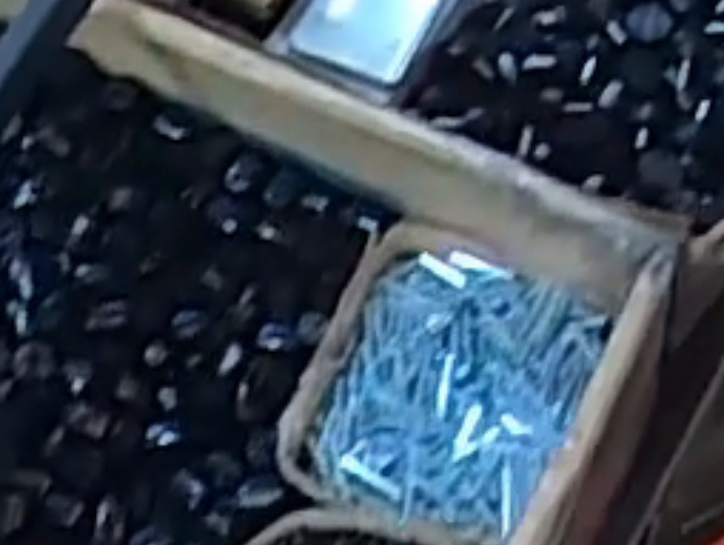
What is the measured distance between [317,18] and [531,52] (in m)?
0.13

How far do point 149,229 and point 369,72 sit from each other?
15.0 cm

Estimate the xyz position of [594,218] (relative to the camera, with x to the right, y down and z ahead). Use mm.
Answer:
(111, -26, 810)

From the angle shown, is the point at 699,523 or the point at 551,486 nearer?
the point at 551,486

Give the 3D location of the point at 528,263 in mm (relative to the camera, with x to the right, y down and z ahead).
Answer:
(88, -4, 899)

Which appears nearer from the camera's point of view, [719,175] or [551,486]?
[551,486]

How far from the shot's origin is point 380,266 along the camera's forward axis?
92.2cm

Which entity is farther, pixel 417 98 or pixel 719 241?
pixel 417 98

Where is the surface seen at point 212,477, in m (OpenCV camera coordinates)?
(-0.077, 0.106, 0.904)

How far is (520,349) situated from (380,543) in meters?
0.12

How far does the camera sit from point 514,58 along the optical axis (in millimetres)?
986

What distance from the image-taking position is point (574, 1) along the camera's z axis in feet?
3.29

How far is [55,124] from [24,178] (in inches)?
1.34

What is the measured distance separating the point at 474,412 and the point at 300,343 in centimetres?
10.3

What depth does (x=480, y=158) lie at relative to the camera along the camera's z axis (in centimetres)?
84.8

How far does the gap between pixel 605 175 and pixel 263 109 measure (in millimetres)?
196

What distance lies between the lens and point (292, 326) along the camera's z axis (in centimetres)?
93.1

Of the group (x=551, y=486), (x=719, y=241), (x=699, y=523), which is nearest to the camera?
(x=551, y=486)

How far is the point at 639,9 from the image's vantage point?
991 millimetres

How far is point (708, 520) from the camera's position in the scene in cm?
92.8

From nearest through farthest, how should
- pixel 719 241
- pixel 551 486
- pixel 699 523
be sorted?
pixel 551 486 → pixel 719 241 → pixel 699 523

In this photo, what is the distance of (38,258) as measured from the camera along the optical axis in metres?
0.95

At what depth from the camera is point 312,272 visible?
93.7 cm
